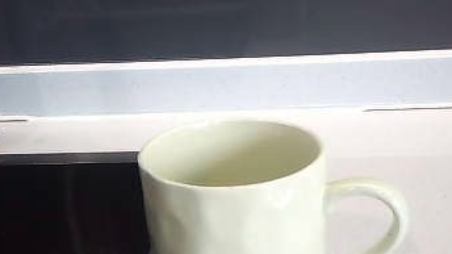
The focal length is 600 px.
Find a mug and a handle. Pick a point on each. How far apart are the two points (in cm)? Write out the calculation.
Mug: pixel (241, 199), depth ≈ 24.2 cm
Handle: pixel (346, 187), depth ≈ 27.1 cm
Difference across the image ≈ 4.8 cm
Depth difference = 27.1 - 24.2 = 2.9 cm
Distance = sqrt(difference across the image^2 + depth difference^2) = sqrt(4.8^2 + 2.9^2) = 5.6 cm
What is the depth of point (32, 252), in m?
0.457
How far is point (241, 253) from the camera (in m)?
0.253
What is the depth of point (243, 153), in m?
0.312
